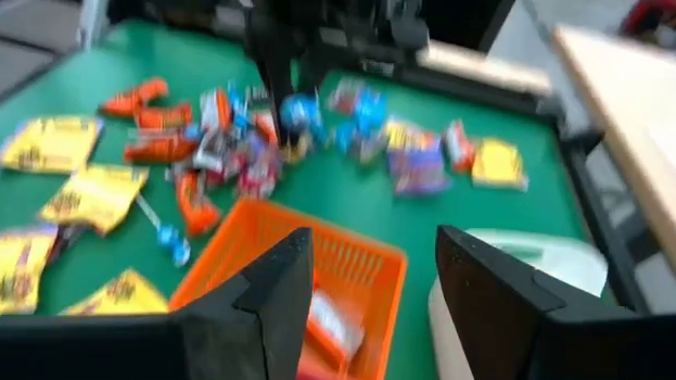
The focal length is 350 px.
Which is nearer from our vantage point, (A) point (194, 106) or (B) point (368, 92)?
(A) point (194, 106)

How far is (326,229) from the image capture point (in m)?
0.300

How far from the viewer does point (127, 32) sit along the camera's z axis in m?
0.550

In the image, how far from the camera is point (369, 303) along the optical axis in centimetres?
31.5

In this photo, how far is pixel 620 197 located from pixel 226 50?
617 mm

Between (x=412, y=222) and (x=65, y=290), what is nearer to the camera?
(x=65, y=290)

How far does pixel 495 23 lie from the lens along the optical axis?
2.167 m

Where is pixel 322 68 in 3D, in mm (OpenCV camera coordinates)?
(-10, -82, 238)

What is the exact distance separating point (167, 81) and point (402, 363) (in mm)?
453

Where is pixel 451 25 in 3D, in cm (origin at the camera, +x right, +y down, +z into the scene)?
(72.8, -105.0, 223.3)

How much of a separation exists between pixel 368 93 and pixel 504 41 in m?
2.611

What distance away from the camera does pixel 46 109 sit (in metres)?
0.412

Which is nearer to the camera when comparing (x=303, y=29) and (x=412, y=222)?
(x=303, y=29)

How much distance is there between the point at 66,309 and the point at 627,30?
443.7cm

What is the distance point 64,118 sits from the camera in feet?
1.304

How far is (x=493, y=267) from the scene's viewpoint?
0.247 feet

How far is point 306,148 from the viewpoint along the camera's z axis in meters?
0.421

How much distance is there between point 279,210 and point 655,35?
4.249m

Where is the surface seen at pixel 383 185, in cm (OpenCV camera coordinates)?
(5.5, -0.6, 42.4)

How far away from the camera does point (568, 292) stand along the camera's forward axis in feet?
0.210

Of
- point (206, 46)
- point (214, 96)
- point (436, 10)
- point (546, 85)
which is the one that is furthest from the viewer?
point (436, 10)

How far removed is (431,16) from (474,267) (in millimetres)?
2491

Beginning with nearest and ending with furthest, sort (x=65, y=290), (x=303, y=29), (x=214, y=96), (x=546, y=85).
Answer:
1. (x=303, y=29)
2. (x=65, y=290)
3. (x=214, y=96)
4. (x=546, y=85)
